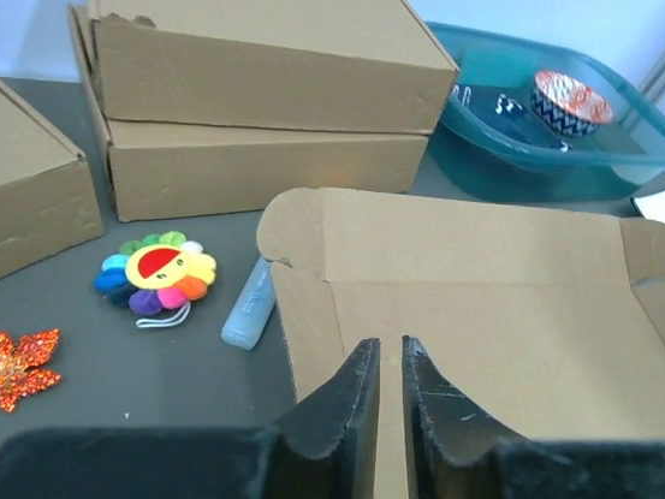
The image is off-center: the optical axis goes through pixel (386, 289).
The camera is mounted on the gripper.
Prompt: Locate the small orange sparkly star relative to the gripper fingertips. Express the answer as x, y, z in millimetres on the camera axes x right, y down, z forward.
Response: (-196, 28, 97)

Prompt: Describe the rainbow flower toy's position with the gripper's fingertips as the reference point: three values x, y, z in millimetres, camera axes x right, y down, z forward.
Response: (-146, -29, 150)

